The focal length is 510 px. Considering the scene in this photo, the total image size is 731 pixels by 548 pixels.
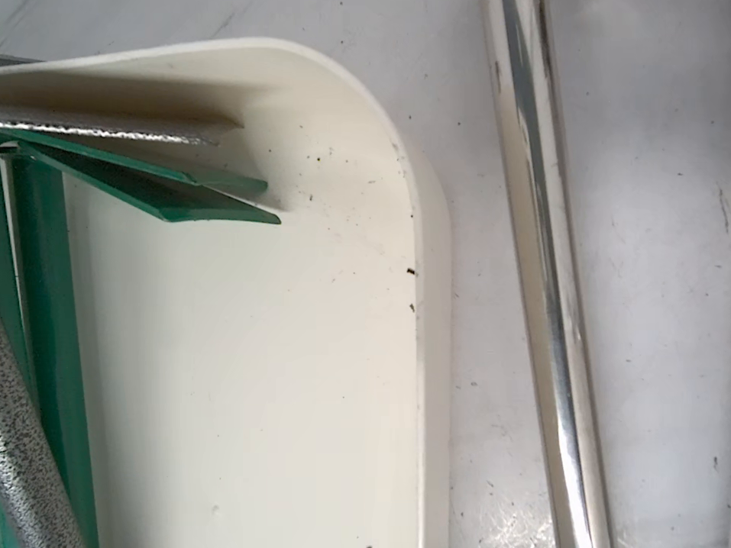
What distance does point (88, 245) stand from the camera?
0.894ft

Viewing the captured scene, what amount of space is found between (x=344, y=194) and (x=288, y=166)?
2.9cm

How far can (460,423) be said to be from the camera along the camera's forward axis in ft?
0.693

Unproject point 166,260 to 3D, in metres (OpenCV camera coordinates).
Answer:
(-0.095, -0.005, 0.256)

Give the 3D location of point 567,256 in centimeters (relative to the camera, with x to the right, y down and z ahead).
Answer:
(7.0, -0.6, 17.5)

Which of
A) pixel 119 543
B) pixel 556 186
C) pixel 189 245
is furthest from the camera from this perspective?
pixel 119 543

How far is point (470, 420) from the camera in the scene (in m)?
0.210

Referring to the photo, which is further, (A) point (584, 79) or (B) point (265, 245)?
(B) point (265, 245)

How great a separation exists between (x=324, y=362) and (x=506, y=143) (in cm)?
11.5

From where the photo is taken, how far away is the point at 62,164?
0.196 m

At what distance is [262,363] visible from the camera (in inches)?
9.46

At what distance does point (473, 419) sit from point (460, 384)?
0.015m

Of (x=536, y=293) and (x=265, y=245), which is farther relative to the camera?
(x=265, y=245)

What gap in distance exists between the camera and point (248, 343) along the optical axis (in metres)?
0.242

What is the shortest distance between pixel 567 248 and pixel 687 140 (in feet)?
0.182

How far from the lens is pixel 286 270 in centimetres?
23.2

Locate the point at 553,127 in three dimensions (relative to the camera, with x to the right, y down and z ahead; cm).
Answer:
(6.4, -4.6, 17.2)

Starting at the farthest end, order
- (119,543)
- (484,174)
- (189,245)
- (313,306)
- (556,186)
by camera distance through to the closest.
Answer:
1. (119,543)
2. (189,245)
3. (313,306)
4. (484,174)
5. (556,186)

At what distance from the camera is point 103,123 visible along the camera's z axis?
0.610ft

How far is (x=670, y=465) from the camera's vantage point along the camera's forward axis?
18.4 centimetres

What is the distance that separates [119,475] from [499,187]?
24.0cm

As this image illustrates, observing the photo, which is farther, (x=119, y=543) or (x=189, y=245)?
(x=119, y=543)
